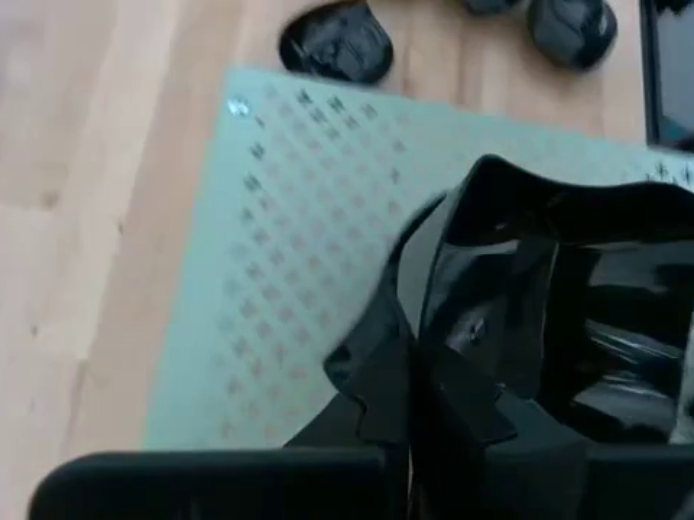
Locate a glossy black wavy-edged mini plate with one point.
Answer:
(586, 318)

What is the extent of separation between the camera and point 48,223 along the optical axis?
1.067ft

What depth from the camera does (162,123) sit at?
35.6cm

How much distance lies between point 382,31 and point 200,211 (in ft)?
0.841

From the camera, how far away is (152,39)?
37.3cm

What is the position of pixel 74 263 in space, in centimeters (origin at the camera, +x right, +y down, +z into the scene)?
(-18.5, 0.3, 32.1)

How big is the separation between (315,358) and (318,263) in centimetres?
4.1

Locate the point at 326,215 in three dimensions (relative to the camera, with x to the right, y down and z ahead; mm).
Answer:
(-9, -20, 212)

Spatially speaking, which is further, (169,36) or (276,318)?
(169,36)

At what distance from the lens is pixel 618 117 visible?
0.426 meters

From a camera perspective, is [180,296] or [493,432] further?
[180,296]

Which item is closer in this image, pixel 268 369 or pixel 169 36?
pixel 268 369

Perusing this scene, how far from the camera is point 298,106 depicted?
0.225 meters

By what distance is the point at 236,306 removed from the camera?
0.195 metres

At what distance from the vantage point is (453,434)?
0.224 ft

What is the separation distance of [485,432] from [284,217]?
161mm

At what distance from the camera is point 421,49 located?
16.16 inches

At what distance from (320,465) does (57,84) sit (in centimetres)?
40.9
